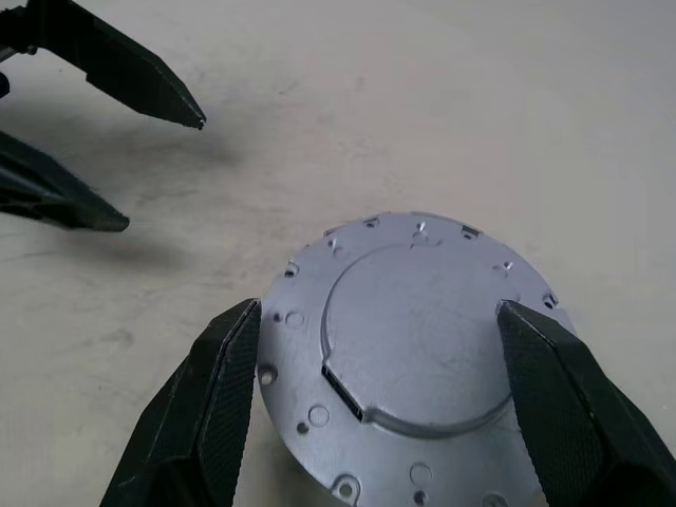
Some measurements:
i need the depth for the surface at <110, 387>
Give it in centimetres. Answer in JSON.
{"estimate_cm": 13.4}
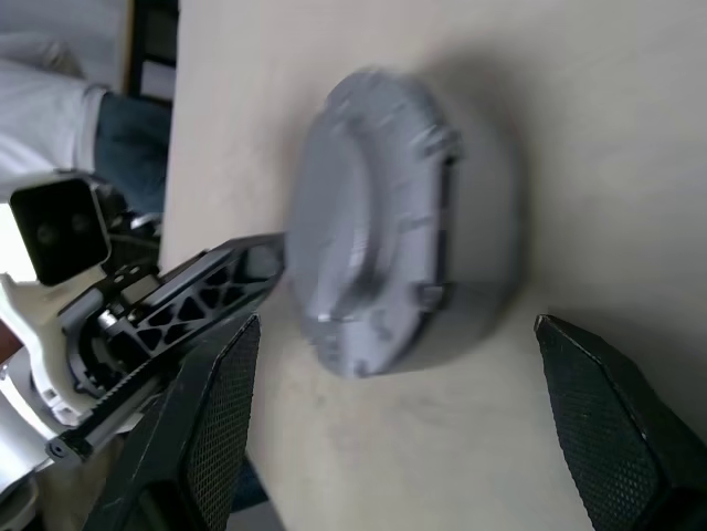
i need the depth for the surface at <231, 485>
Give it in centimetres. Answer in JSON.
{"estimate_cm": 7.7}
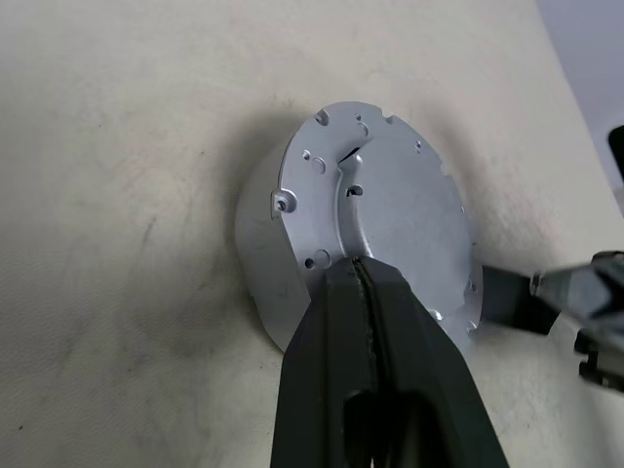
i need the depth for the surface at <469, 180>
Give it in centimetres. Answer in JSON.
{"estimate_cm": 23.8}
